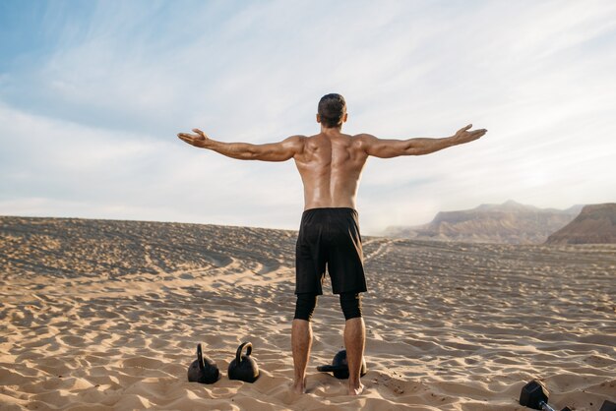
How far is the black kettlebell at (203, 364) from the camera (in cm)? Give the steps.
Edge pixels: (201, 343), (201, 383)
Physical size ~ 33.7 cm
Size in pixels = 383 - 343 = 40 px
Focal length ~ 470 px
Distance = focal length * physical size / size in pixels = 470 * 33.7 / 40 = 396.0 cm
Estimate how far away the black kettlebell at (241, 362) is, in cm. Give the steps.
Edge pixels: (244, 341), (244, 382)
Physical size ~ 34.9 cm
Size in pixels = 382 - 341 = 41 px
Distance = focal length * physical size / size in pixels = 470 * 34.9 / 41 = 400.1 cm
